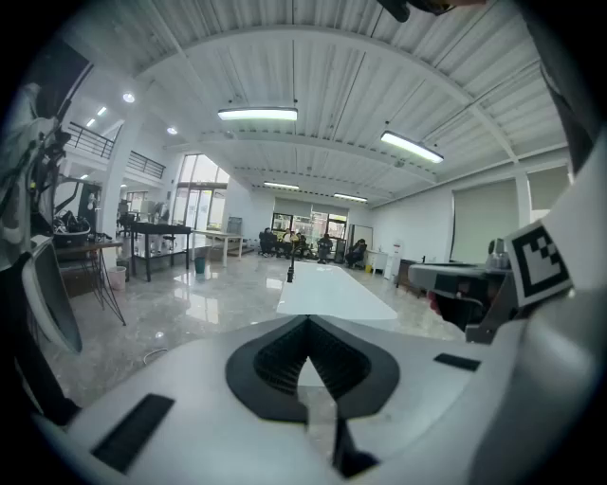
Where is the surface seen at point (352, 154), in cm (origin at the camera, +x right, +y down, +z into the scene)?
(93.1, -176.2, 252.2)

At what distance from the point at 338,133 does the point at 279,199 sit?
11.888 feet

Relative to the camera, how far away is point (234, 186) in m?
5.41

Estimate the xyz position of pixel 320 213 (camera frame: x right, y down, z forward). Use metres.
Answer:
(0.566, -1.149, 5.496)

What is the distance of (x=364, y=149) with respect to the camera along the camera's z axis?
2.49 meters

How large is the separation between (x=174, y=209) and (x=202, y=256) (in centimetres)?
507.7

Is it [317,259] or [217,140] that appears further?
[317,259]

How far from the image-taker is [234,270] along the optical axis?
10.047 feet

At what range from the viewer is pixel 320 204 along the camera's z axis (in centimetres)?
547.4

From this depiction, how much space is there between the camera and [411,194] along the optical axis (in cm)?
385.4

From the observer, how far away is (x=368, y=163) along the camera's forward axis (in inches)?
120.61

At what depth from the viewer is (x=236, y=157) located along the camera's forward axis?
11.695 feet

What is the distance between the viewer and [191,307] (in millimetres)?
1337

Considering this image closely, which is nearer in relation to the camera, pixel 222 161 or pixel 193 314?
pixel 193 314

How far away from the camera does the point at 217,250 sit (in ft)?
11.55

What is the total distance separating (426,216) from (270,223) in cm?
527.4

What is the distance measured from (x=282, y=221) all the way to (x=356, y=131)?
13.231 feet

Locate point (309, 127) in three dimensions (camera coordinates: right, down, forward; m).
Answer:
(0.074, -2.106, 2.191)

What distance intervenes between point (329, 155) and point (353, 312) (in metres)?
3.40

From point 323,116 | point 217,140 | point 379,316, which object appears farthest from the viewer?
point 217,140

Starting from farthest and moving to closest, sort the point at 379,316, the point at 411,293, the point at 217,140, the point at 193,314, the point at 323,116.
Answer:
the point at 411,293, the point at 217,140, the point at 323,116, the point at 193,314, the point at 379,316

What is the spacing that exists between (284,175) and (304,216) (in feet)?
5.65

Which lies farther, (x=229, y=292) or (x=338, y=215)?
(x=338, y=215)
